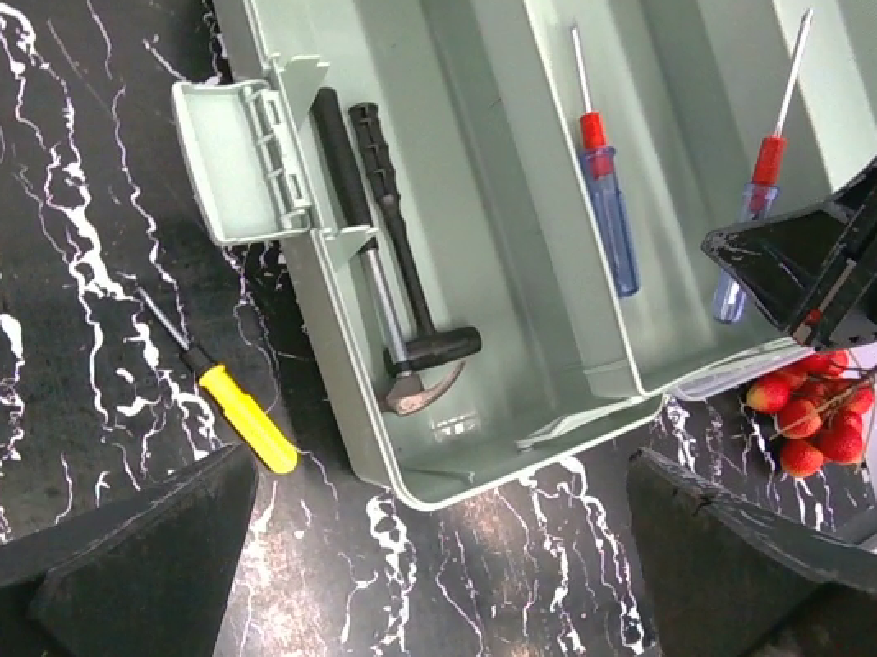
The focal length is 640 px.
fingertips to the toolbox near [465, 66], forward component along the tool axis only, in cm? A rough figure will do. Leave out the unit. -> 43
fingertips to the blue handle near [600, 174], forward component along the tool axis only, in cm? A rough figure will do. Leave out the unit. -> 28
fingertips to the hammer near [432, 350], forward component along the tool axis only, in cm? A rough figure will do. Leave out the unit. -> 23
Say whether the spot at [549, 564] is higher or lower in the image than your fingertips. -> lower
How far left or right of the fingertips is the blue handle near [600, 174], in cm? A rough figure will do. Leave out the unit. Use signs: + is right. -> 10
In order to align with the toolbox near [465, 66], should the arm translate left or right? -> right
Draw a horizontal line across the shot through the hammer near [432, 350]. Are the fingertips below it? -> yes
